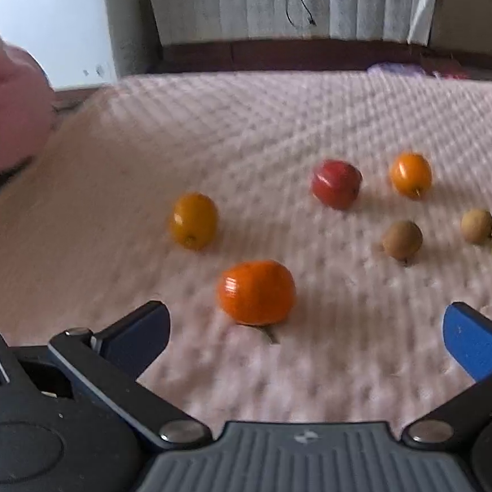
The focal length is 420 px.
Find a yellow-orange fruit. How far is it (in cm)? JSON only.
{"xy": [193, 221], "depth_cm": 25.8}
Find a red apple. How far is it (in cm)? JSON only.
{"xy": [335, 184], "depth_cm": 29.3}
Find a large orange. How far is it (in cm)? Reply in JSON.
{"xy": [257, 293], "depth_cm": 20.6}
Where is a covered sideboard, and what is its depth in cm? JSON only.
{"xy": [292, 1], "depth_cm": 159.4}
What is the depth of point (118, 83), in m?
0.521
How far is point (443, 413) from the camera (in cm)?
6.4
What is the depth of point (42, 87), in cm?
34.3
